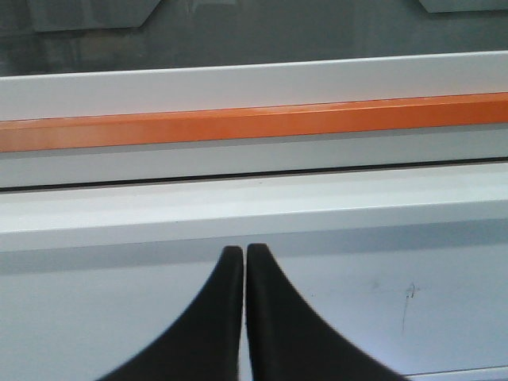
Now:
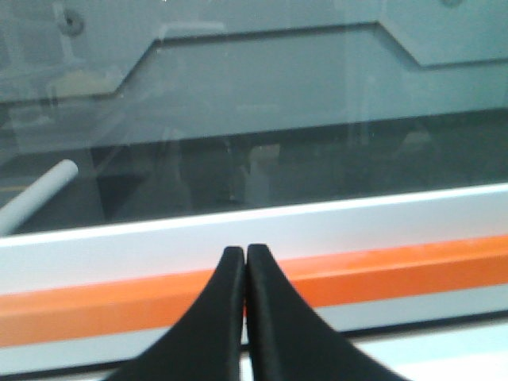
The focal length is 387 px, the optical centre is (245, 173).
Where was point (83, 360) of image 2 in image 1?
[137, 171]
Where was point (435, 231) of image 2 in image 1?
[404, 87]
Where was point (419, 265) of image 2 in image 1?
[388, 106]
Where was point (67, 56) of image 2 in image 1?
out of view
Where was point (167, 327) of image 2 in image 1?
[200, 141]
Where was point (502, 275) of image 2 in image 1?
[451, 119]
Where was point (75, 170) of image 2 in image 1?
hidden
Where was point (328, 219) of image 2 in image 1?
[322, 71]
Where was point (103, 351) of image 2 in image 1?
[152, 164]
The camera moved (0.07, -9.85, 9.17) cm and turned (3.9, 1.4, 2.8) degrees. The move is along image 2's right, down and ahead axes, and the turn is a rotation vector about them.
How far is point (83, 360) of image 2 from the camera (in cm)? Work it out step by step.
Match in image 1: (137, 171)
Lens distortion: small
Without the rotation = (137, 171) rotated by (-3.9, -1.4, -2.8) degrees = (127, 203)
Disparity in y = 203 - 360 = -157 px
Pixels from centre = 203 - 173 = 30 px
Depth = (focal length × move down - pixels from centre × move ahead) / disparity = (387 × (-9.85) - 30 × 9.17) / (-157) = (-3811.95 - 275.1) / (-157) = -4087.05 / (-157) = 26.0 cm
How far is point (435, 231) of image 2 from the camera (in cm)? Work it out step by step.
Match in image 1: (404, 87)
Lens distortion: small
Without the rotation = (404, 87) rotated by (-3.9, -1.4, -2.8) degrees = (387, 108)
Disparity in y = 108 - 231 = -123 px
Pixels from centre = 108 - 173 = -65 px
Depth = (focal length × move down - pixels from centre × move ahead) / disparity = (387 × (-9.85) - (-65) × 9.17) / (-123) = (-3811.95 - (-596.05)) / (-123) = -3215.9 / (-123) = 26.1 cm
